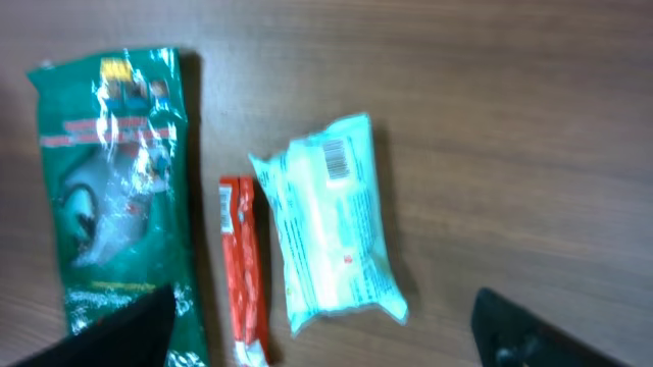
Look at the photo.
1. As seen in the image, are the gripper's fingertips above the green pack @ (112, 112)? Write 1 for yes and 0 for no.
0
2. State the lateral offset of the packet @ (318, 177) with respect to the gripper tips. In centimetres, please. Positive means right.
-0.3
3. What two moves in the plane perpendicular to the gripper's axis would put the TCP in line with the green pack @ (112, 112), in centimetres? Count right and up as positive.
-15.4, 1.8
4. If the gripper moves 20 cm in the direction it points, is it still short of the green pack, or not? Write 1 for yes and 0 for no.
0
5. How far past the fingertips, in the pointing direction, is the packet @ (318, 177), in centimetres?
10.4
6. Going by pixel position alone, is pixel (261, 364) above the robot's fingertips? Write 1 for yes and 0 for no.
0
